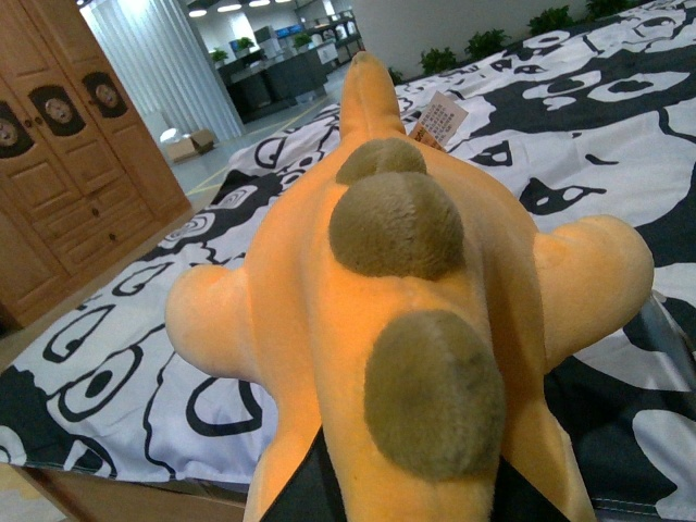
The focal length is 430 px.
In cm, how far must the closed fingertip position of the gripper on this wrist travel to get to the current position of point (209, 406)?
30.8

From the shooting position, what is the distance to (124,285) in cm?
66.1

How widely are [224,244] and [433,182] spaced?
2.198 feet

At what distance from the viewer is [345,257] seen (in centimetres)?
6.7

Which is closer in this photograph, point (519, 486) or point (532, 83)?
point (519, 486)

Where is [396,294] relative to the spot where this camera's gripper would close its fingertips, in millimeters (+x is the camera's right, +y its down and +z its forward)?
(-1, -18, -39)

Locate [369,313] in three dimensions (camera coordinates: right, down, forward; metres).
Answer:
(0.003, 0.007, 0.061)

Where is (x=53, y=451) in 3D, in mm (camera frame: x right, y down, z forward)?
(-296, 188, 431)

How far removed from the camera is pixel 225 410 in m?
0.36

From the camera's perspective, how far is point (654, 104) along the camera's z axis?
540 millimetres

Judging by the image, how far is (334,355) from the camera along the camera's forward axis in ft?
0.21

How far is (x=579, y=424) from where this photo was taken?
232 millimetres

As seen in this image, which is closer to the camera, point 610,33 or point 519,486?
point 519,486

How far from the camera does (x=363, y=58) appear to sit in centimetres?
20.1

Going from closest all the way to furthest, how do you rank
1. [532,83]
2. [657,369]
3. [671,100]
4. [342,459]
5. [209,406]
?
[342,459]
[657,369]
[209,406]
[671,100]
[532,83]

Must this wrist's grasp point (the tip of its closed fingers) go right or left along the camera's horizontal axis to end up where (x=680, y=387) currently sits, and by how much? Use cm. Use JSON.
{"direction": "right", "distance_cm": 16.6}

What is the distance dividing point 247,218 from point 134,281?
8.43 inches

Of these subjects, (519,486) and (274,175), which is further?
(274,175)

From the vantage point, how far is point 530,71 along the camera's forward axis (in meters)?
0.92

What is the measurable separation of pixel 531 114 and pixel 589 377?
0.54 metres

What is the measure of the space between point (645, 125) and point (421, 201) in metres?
0.56

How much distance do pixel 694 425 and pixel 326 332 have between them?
0.24 metres

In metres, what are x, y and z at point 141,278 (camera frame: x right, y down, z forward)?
(-0.317, 0.020, 0.665)

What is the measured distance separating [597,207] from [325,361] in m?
0.41

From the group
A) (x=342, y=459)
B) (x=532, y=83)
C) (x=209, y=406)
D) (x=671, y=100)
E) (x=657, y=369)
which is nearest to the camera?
(x=342, y=459)

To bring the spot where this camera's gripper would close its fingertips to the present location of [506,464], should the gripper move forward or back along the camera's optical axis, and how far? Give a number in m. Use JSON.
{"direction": "back", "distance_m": 0.035}

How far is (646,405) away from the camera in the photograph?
0.735 ft
